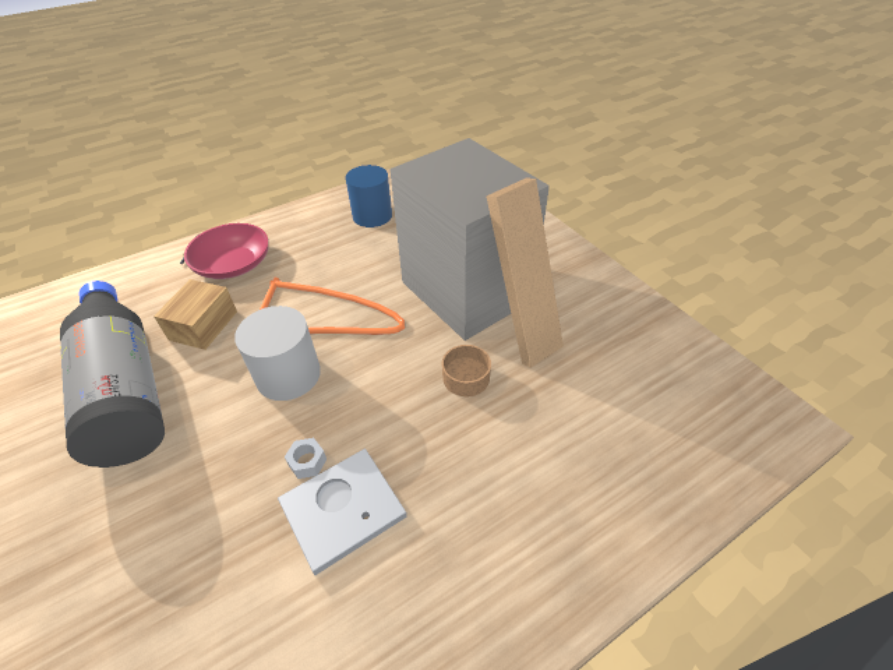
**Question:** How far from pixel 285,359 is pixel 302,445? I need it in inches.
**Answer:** 2.7in

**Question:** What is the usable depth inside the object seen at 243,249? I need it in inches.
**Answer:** 0.7in

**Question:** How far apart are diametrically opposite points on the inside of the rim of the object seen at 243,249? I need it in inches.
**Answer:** 3.3in

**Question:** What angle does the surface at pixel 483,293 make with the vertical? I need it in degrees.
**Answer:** 0 degrees

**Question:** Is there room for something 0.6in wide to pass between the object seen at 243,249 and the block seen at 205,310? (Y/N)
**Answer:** Y

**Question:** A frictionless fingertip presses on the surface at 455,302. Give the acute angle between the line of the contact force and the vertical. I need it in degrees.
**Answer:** 90 degrees

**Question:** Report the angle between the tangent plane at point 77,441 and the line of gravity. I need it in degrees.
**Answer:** 1 degree

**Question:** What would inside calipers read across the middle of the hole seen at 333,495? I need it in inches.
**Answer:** 1.0in

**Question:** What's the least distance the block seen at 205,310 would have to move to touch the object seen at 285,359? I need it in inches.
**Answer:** 2.4in

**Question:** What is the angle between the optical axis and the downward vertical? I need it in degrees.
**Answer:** 43 degrees

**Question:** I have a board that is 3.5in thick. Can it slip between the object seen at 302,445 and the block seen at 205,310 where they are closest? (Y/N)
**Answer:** Y

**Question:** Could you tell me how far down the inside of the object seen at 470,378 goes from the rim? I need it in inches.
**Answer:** 0.6in

